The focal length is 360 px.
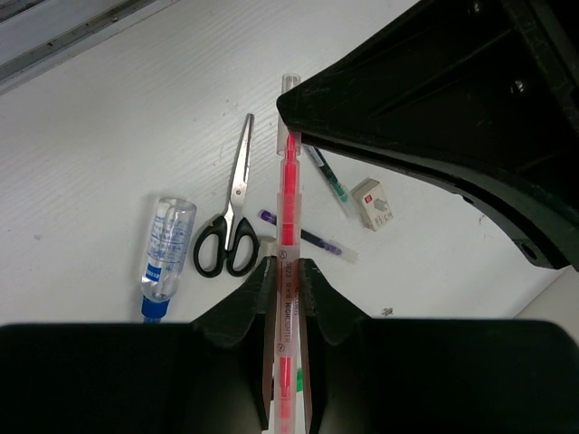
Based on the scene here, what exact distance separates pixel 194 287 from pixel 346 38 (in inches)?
10.93

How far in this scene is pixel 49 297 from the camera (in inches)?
11.45

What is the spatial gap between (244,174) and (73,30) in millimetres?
165

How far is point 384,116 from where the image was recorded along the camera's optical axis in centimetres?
12.3

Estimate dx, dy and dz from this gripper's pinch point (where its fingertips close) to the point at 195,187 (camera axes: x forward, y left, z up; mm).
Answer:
(166, 80, 45)

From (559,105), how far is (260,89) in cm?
25.0

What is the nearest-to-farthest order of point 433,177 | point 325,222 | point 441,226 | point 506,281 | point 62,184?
point 433,177, point 62,184, point 325,222, point 441,226, point 506,281

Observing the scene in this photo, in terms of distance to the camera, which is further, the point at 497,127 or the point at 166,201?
the point at 166,201

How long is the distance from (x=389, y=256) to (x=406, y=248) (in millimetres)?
29

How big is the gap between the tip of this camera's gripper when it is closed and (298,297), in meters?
0.014

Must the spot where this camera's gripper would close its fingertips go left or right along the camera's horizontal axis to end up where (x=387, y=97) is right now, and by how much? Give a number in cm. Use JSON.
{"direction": "right", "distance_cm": 3.5}

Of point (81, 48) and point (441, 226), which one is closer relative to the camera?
point (81, 48)

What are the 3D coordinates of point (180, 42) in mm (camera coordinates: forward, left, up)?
(272, 81, 133)

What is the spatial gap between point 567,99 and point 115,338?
0.389 feet

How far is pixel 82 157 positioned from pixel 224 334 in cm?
25.3

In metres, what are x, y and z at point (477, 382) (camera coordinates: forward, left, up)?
(0.030, -0.016, -0.014)

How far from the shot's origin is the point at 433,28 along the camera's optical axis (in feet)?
0.392

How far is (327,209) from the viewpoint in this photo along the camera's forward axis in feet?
1.272

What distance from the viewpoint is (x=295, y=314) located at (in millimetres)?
150

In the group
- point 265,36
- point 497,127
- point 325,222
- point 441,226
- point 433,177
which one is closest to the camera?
point 497,127

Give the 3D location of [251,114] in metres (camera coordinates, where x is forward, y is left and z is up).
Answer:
(0.314, 0.031, 0.089)

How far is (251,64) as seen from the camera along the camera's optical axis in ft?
0.987

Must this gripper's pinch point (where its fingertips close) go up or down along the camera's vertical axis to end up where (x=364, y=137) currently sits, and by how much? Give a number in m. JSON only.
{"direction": "up", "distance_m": 0.048}

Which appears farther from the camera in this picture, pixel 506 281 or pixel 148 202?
pixel 506 281

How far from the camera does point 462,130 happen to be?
11.4 cm

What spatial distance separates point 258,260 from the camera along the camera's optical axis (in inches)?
14.06

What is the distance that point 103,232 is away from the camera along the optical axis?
29.3 cm
